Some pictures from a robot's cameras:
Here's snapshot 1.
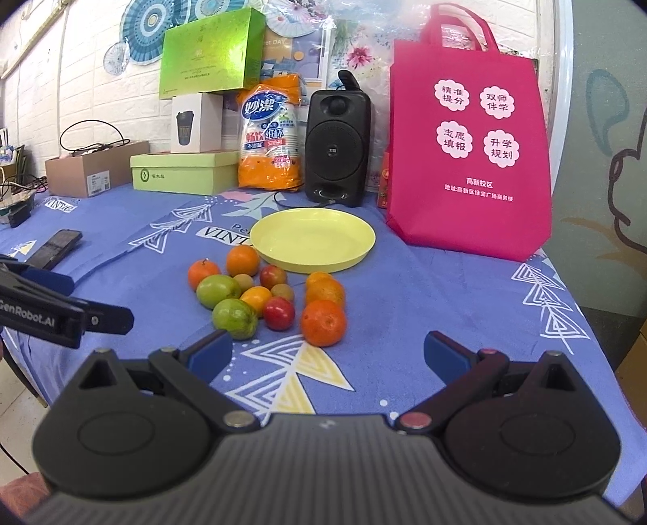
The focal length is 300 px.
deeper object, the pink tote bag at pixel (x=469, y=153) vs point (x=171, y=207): point (x=171, y=207)
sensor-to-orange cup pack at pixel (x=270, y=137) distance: 619 millimeters
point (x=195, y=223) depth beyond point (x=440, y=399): 425 millimeters
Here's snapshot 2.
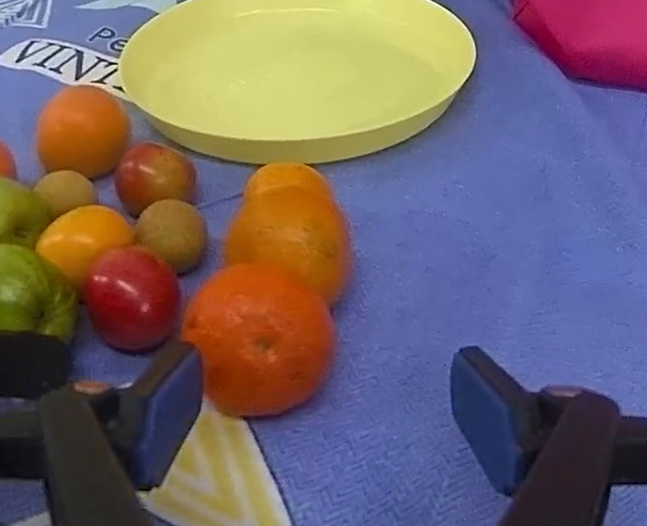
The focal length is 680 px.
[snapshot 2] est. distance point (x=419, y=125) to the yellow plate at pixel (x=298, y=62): 99 millimeters
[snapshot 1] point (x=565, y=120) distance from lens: 461 millimeters
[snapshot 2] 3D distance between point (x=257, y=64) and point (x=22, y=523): 276 millimeters
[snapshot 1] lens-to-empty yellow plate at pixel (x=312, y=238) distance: 462 millimeters
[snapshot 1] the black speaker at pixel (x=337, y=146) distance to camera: 548 millimeters
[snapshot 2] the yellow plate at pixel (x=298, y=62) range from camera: 359 millimeters
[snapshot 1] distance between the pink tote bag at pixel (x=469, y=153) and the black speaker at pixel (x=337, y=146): 244 millimeters
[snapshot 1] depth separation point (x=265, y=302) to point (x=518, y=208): 148 millimeters
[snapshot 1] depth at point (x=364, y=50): 551 millimeters
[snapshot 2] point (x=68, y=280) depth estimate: 206 millimeters
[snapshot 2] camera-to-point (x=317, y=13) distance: 403 millimeters
